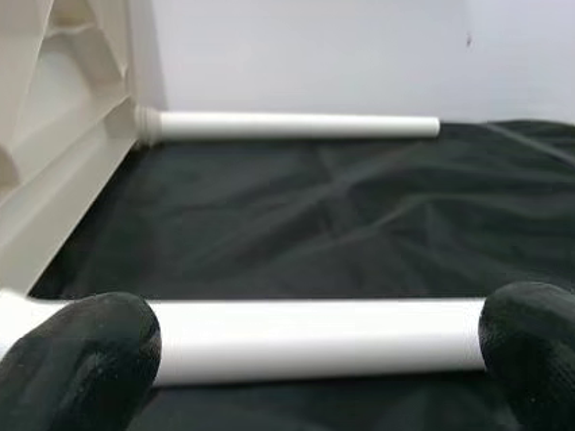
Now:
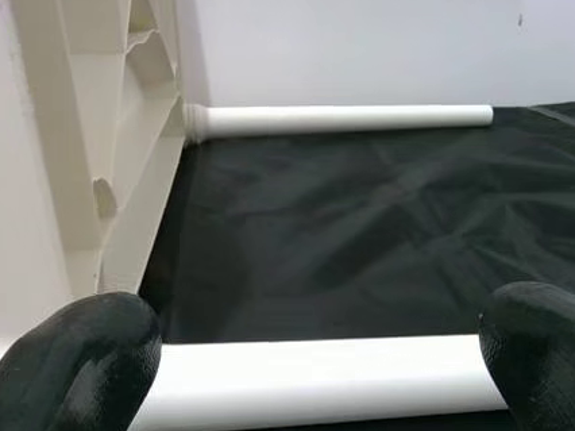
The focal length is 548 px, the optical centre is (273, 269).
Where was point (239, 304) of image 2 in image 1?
[149, 281]
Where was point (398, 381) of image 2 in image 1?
[273, 341]
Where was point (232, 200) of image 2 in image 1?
[170, 194]
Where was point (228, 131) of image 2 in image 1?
[180, 135]
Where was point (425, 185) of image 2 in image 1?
[360, 186]
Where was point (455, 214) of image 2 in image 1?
[381, 210]
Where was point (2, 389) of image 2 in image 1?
on the gripper
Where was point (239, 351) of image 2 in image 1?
hidden
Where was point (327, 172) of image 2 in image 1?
[268, 172]
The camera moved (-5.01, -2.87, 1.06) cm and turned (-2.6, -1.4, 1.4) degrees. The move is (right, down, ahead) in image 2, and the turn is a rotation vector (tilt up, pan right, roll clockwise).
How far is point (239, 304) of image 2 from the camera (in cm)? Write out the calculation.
Same point in image 1: (149, 281)
Lens distortion: small
Corrected for the turn = (149, 281) rotated by (2.6, 1.4, -1.4) degrees = (163, 259)
Disparity in x = 163 - 239 = -76 px
Pixels from centre = 163 - 273 = -110 px
Depth = (focal length · move right - pixels from centre · move ahead) / disparity = (548 · (-5.01) - (-110) · 1.06) / (-76) = (-2745.48 - (-116.6)) / (-76) = -2628.88 / (-76) = 34.6 cm
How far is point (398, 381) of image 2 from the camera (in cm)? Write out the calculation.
Same point in image 1: (273, 341)
Lens distortion: small
Corrected for the turn = (273, 341) rotated by (2.6, 1.4, -1.4) degrees = (288, 316)
Disparity in x = 288 - 398 = -110 px
Pixels from centre = 288 - 273 = 15 px
Depth = (focal length · move right - pixels from centre · move ahead) / disparity = (548 · (-5.01) - 15 · 1.06) / (-110) = (-2745.48 - 15.9) / (-110) = -2761.38 / (-110) = 25.1 cm
